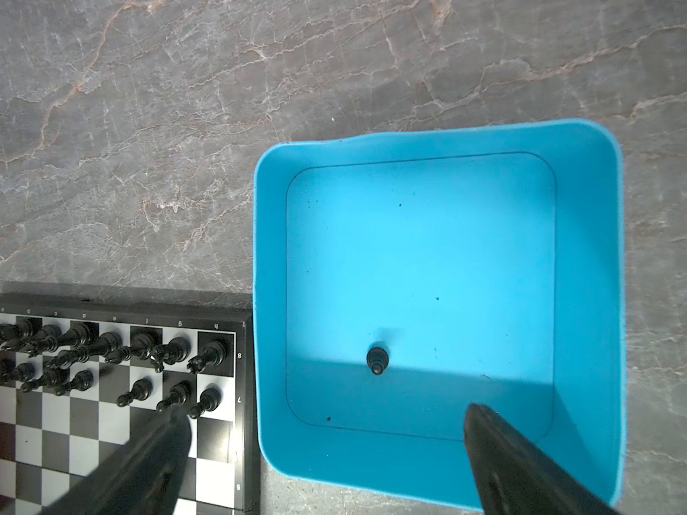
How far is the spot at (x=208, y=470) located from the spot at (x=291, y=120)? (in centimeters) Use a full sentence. distance from the spot at (x=208, y=470) to the spot at (x=291, y=120) is roughly 26.5 cm
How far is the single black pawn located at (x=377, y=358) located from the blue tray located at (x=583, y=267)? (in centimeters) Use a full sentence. distance from the single black pawn located at (x=377, y=358) to the blue tray located at (x=583, y=267) is roughly 12.9 cm
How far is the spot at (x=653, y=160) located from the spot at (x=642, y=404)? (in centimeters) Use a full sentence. distance from the spot at (x=653, y=160) to the spot at (x=642, y=404) is roughly 14.2 cm
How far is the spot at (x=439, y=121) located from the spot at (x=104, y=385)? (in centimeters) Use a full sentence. distance from the spot at (x=439, y=121) to the spot at (x=104, y=385) is roughly 33.2 cm
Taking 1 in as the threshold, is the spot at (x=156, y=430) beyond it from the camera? yes
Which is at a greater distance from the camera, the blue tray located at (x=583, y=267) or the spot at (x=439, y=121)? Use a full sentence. When the blue tray located at (x=583, y=267) and the spot at (x=439, y=121) are compared by camera distance, the farther is the spot at (x=439, y=121).
